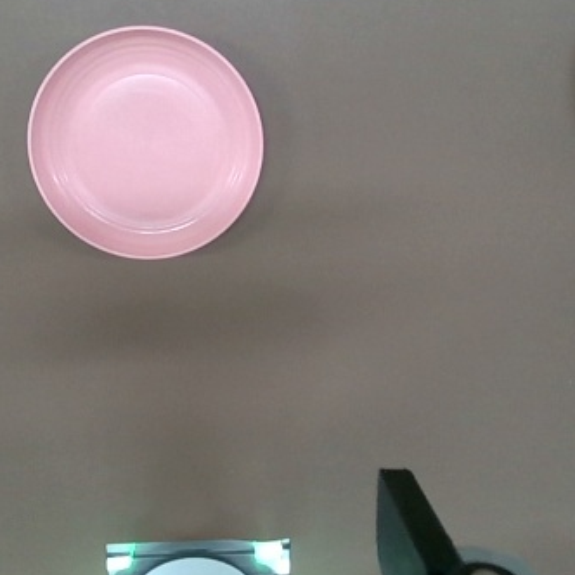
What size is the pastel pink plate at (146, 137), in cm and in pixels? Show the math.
True size: about 19.7 cm
Edges: (28, 142), (262, 142)
Apparent size = 262 - 28 = 234 px
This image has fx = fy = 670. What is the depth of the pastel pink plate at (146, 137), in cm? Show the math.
Depth = focal length * true size / apparent size = 670 * 19.7 / 234 = 56.4 cm
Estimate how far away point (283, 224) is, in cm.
61.6
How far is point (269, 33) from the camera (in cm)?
57.0
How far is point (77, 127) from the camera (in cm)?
58.3
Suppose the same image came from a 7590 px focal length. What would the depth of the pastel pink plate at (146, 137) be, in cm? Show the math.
Depth = focal length * true size / apparent size = 7590 * 19.7 / 234 = 639.0 cm
